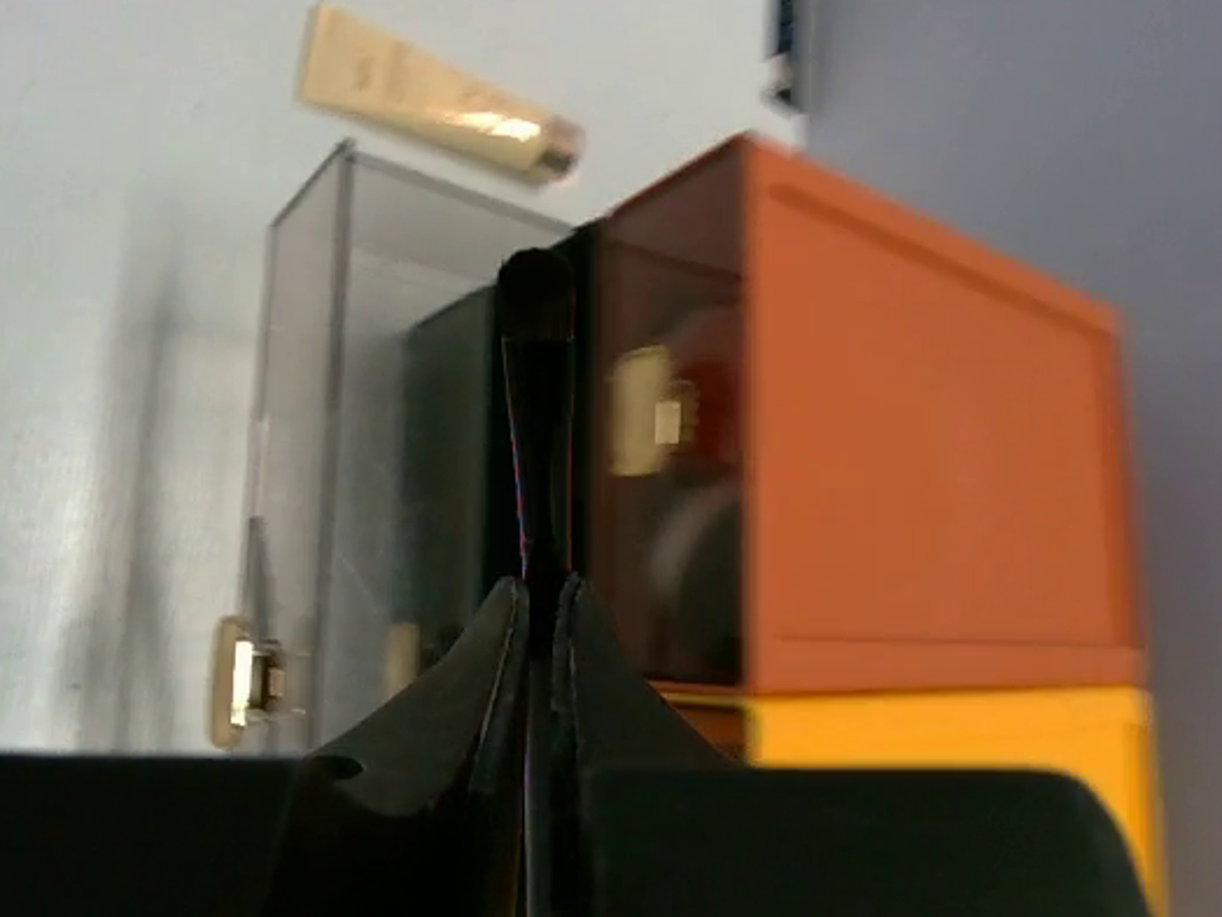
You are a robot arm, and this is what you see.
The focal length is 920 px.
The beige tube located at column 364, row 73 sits 447 mm from the camera.
